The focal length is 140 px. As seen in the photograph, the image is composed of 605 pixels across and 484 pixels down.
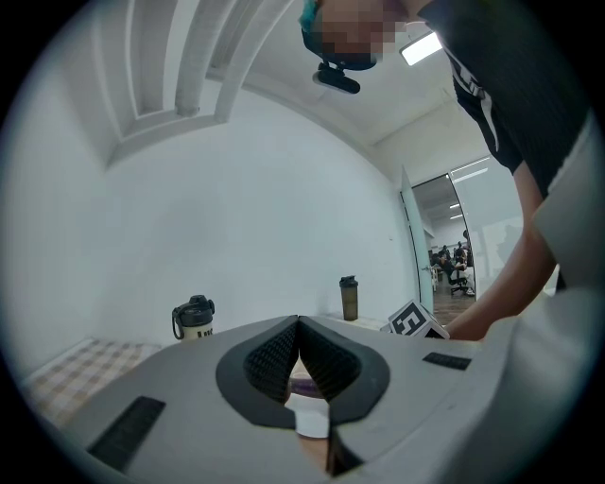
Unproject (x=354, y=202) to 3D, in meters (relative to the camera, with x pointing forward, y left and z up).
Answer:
(1.215, -0.465, 0.352)

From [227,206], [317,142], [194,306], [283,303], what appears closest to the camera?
[194,306]

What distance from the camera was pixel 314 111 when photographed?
1.486 meters

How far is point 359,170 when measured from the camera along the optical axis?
4.784 feet

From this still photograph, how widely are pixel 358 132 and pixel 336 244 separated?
8.047 ft

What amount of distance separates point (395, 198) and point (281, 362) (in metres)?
2.650

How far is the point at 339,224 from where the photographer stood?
101.6 cm

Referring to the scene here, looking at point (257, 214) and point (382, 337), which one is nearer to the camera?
point (382, 337)

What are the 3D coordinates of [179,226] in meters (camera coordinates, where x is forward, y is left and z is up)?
(0.456, 0.488, 0.061)

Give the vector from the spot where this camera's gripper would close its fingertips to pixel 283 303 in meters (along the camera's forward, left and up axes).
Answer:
(0.538, 0.104, -0.245)

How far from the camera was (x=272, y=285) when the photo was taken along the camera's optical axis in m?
0.638

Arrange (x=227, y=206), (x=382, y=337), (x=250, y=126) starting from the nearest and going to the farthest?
(x=382, y=337)
(x=227, y=206)
(x=250, y=126)

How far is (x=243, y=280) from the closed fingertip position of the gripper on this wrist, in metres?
0.537

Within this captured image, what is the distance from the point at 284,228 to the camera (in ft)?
2.419

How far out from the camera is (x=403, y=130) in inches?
79.08

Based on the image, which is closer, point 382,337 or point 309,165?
point 382,337

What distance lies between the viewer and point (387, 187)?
1927mm

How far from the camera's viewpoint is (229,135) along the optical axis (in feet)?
2.101

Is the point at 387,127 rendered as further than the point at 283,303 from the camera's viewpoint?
Yes

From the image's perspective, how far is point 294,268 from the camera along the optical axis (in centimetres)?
72.5

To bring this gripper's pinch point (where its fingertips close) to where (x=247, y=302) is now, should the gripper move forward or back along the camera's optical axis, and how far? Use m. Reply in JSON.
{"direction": "forward", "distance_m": 0.443}

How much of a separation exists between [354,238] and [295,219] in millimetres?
560

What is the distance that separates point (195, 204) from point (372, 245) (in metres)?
1.345

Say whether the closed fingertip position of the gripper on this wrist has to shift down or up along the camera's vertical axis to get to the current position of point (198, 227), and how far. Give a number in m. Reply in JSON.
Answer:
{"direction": "up", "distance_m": 0.112}

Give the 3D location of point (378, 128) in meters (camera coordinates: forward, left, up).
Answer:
(2.040, -1.394, 2.111)

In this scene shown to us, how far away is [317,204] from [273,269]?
0.515 meters

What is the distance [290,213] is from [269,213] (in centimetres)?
12.7
